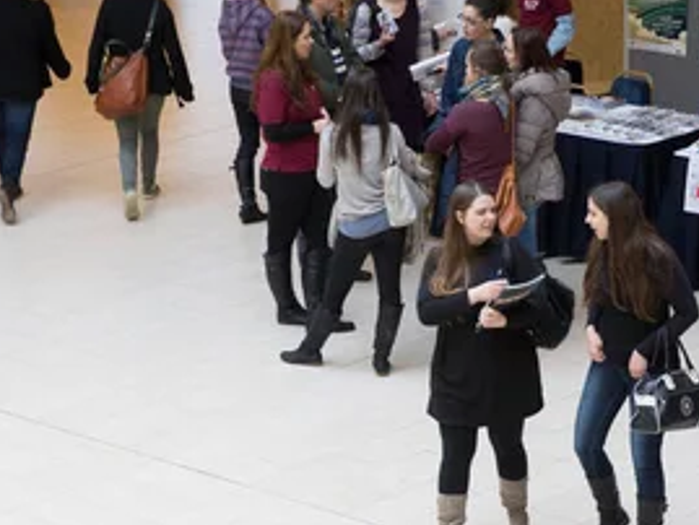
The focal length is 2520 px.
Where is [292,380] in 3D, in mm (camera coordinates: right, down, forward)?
(-251, 521, 11136)

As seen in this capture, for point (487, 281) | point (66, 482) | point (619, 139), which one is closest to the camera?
point (487, 281)

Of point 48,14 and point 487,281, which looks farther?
point 48,14

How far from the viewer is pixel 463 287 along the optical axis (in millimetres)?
8530

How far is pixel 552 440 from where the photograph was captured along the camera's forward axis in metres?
10.3

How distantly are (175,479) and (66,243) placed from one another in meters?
3.56

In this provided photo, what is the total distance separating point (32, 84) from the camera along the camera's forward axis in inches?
530

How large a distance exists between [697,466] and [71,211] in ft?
16.6

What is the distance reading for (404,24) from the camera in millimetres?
12499

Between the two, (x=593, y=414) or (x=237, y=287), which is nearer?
(x=593, y=414)

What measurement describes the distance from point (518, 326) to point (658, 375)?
0.50 m

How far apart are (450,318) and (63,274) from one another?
15.4 feet

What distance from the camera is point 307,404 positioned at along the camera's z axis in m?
10.8

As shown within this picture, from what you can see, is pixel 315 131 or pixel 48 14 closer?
pixel 315 131

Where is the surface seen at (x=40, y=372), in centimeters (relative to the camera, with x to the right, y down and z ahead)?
(-138, 49, 1136)

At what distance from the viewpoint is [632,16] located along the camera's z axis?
15.4 m

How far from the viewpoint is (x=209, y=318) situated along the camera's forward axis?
12.0 metres

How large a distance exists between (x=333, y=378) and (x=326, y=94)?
128 centimetres

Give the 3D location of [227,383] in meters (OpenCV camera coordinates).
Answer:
(-0.54, 0.53, 11.14)

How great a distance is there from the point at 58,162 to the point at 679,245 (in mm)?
4441

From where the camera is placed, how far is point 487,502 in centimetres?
963

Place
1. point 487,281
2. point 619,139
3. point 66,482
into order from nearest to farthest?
point 487,281 < point 66,482 < point 619,139

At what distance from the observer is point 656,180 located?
12.2m
